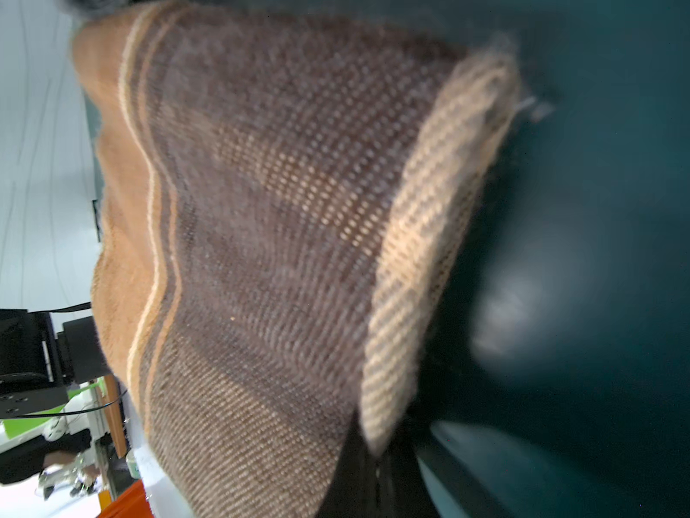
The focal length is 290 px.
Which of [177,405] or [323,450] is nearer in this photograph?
[323,450]

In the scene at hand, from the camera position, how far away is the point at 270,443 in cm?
9.8

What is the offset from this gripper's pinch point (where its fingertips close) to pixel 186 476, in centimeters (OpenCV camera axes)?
(-7.1, 2.6, 2.0)

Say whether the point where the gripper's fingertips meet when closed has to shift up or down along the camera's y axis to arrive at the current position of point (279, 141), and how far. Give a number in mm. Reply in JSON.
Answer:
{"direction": "up", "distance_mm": 73}

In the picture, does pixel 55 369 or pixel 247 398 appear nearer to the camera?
pixel 247 398

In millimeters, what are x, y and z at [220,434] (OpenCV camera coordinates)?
(-44, 58, 107)

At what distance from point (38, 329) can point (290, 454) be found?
34.6cm

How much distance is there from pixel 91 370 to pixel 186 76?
359 mm

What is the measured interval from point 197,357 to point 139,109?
0.260 feet

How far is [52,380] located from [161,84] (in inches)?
13.81

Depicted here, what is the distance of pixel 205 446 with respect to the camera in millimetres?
110

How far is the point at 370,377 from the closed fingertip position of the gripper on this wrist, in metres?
0.028

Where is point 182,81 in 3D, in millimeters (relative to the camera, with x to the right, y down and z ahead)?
(-38, -39, 71)

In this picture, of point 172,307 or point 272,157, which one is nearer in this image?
point 272,157

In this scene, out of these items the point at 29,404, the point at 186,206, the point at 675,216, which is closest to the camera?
the point at 675,216

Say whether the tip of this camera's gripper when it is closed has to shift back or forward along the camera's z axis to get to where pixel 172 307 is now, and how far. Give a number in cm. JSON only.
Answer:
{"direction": "forward", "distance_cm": 2.5}

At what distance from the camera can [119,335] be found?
160mm

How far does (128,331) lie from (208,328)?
69mm

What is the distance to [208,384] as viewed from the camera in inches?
4.38

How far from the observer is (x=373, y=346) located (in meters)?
0.076

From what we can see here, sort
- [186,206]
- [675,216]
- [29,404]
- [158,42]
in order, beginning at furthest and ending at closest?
1. [29,404]
2. [186,206]
3. [158,42]
4. [675,216]

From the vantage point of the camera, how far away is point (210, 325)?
108 millimetres

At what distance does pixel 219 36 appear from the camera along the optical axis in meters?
0.065

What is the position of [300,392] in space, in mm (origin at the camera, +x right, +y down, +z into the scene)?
(-14, 39, 93)

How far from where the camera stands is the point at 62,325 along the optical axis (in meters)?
0.313

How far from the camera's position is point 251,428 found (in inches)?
3.99

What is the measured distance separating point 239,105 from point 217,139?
11 millimetres
